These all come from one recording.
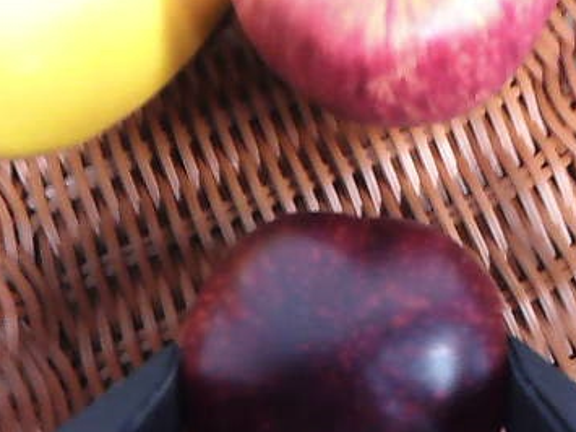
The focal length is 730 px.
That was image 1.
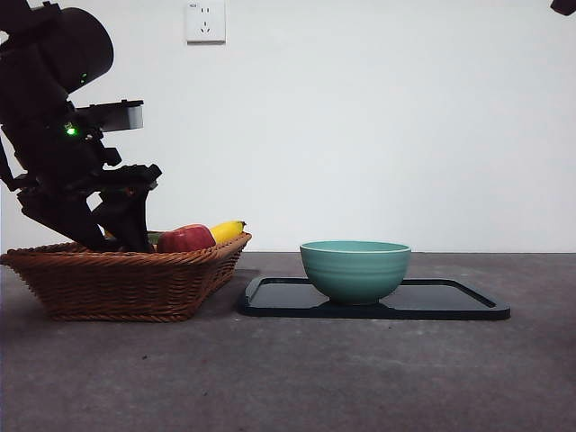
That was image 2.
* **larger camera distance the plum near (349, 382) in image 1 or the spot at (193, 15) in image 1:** The spot at (193, 15) in image 1
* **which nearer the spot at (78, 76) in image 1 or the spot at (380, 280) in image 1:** The spot at (380, 280) in image 1
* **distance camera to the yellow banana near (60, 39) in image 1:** 14 cm
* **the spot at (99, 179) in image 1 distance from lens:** 19 cm
